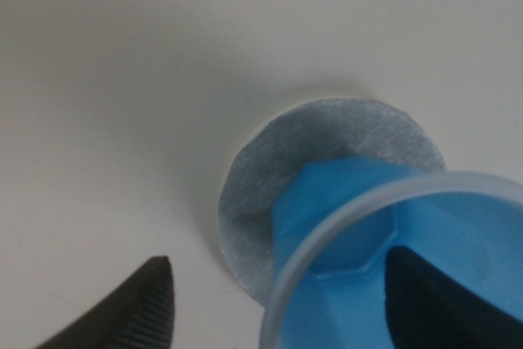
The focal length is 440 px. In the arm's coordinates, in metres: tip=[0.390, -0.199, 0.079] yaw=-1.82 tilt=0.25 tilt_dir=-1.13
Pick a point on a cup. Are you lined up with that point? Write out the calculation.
Cup: pixel (348, 209)
Spot straight below the gripper: (257, 238)
Error right in the image: about 0.033 m
Error up in the image: about 0.009 m
Image right, in the arm's axes = (cos(yaw), sin(yaw)) = (cos(-1.82), sin(-1.82)) = (-0.247, -0.969)
Image up, in the arm's axes = (-sin(yaw), cos(yaw)) = (0.969, -0.247)
Move = error right * image right + error up * image up = 0.033 * (-0.247, -0.969) + 0.009 * (0.969, -0.247) = (0.001, -0.034) m
Target = tip + move = (0.390, -0.199) + (0.001, -0.034) = (0.391, -0.233) m
Distance to move = sqrt(0.001^2 + (-0.034)^2) = 0.034 m
Lined up (within 0.02 m)? 0.034 >= 0.02, so no
